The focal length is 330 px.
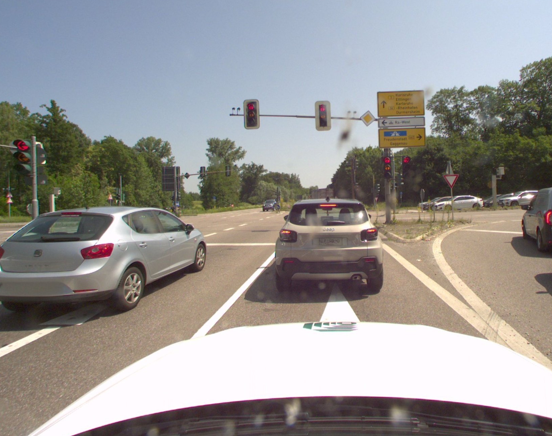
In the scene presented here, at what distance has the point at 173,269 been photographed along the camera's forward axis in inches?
248

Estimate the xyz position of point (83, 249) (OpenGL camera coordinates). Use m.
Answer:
(-2.38, -0.37, -4.61)

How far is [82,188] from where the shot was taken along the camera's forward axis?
188ft

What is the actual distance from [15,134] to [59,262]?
82144 mm

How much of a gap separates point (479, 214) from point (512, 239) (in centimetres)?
1284

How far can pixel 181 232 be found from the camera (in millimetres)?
6789

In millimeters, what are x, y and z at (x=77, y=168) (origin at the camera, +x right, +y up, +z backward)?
(-37233, 9646, -68922)

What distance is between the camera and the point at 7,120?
69.0m

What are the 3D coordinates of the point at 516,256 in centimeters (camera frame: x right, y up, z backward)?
(615, -99, -756)

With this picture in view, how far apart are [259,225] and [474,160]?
1660 inches

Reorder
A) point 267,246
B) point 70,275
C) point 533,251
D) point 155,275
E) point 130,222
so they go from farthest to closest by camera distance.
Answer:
point 267,246 → point 533,251 → point 155,275 → point 130,222 → point 70,275

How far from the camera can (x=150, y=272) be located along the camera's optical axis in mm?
5444

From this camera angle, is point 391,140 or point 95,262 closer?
point 95,262

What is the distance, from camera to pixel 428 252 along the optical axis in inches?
338

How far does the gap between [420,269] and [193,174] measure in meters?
39.6

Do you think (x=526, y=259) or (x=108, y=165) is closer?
(x=526, y=259)

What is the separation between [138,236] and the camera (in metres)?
5.35

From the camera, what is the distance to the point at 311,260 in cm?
504

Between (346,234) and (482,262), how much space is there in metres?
4.22

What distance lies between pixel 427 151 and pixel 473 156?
29.6ft

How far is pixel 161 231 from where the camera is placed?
6.11m

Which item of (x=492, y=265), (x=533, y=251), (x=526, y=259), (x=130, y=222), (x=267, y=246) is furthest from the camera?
(x=267, y=246)

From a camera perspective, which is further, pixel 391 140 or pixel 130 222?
pixel 391 140
